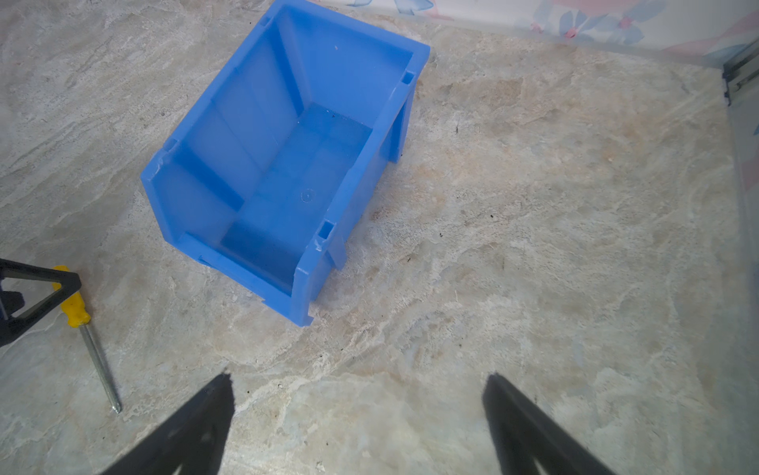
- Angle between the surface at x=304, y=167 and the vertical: 89 deg
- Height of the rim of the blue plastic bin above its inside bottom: 11.0 cm
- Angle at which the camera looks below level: 73 deg
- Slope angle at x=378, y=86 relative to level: 86 deg
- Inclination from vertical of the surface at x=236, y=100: 1 deg
